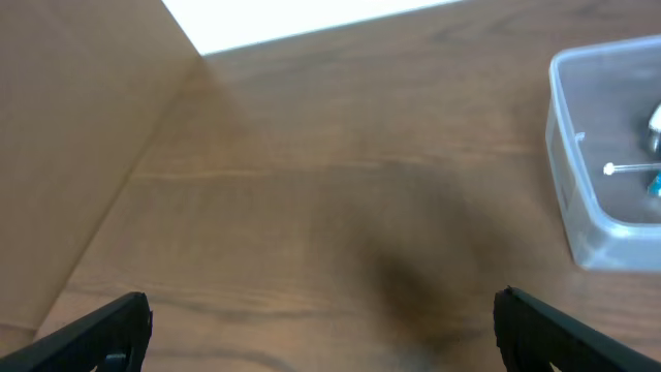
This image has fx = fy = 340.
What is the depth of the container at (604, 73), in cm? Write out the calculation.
Real span ~ 19.6 cm
Edges: (603, 44), (603, 269)
Span in the image = 269 - 44 = 225 px
Depth = focal length * real span / span in the image = 340 * 19.6 / 225 = 29.6 cm
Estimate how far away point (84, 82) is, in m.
0.52
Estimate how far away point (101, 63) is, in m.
0.54
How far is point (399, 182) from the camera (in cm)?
40.3
